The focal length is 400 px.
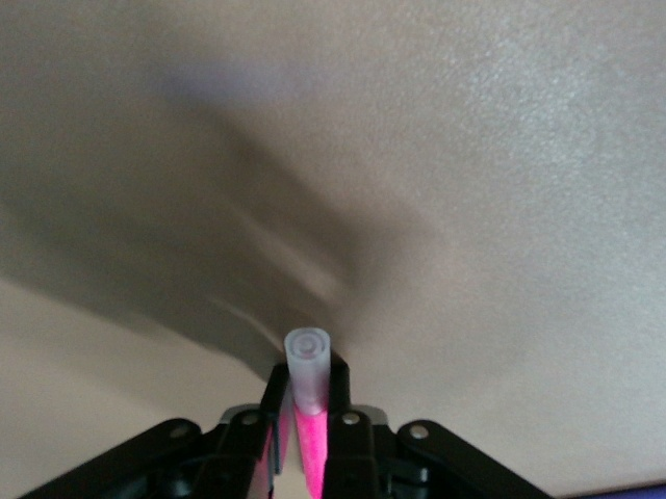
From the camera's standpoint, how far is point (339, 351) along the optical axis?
5.69 inches

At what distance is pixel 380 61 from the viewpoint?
0.272 ft

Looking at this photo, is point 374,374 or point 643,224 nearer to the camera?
point 643,224

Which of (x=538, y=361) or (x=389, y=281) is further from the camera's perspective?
(x=538, y=361)

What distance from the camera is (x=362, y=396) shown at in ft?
0.53

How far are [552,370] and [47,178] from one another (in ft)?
0.57

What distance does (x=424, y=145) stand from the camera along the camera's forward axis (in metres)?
0.09

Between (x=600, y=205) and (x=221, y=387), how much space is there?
143 millimetres

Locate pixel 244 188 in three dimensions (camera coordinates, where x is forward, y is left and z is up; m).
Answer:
(0.103, 0.023, 0.017)

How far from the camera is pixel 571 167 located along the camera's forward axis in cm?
9.7

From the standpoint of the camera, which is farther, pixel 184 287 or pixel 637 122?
pixel 184 287

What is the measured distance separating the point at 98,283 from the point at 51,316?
27mm

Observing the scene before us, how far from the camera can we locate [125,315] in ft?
0.44

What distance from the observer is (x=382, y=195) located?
0.10 metres

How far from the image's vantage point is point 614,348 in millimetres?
141

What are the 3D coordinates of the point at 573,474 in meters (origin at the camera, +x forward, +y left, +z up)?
(0.207, -0.123, -0.115)

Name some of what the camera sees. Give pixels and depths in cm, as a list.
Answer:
- pink marker (310, 437): 16.0 cm

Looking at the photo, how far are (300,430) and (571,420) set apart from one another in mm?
117
